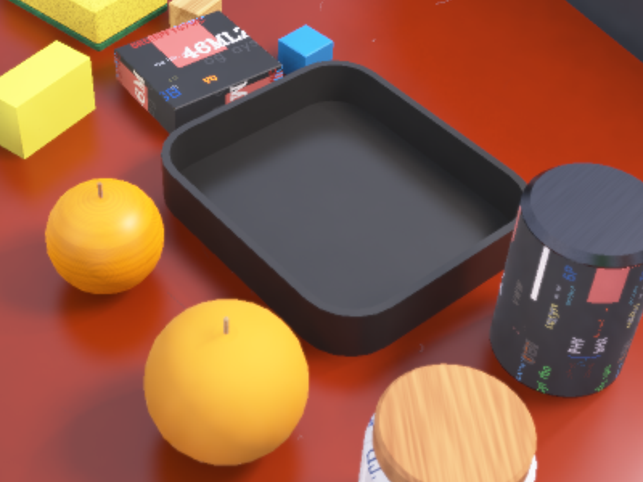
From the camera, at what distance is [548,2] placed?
35.34 inches

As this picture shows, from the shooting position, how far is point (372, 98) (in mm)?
775

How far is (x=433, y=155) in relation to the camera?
0.751 meters

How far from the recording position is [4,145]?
0.745 meters

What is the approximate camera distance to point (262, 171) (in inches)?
29.10

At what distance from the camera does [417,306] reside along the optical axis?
2.110ft

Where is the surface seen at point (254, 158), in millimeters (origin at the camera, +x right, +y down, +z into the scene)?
(-44, -54, 748)

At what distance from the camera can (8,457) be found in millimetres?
583

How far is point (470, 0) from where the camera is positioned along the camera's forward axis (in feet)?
2.933

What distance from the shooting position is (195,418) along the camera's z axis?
21.24 inches
